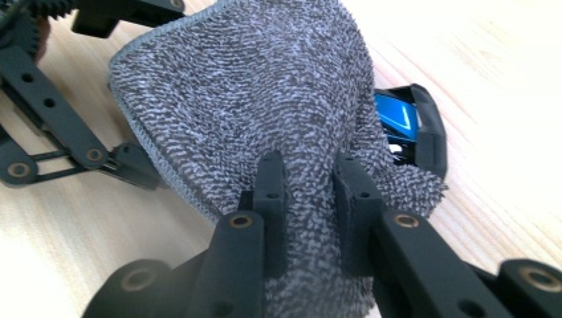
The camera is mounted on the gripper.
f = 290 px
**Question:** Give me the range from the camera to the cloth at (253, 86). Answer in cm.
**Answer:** The cloth at (253, 86) lies at roughly 10.6 centimeters from the camera.

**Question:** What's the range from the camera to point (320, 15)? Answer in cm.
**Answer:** The z-distance from the camera to point (320, 15) is 12.4 centimeters.

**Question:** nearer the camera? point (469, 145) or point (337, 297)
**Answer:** Of point (469, 145) and point (337, 297), the camera is closer to point (337, 297).

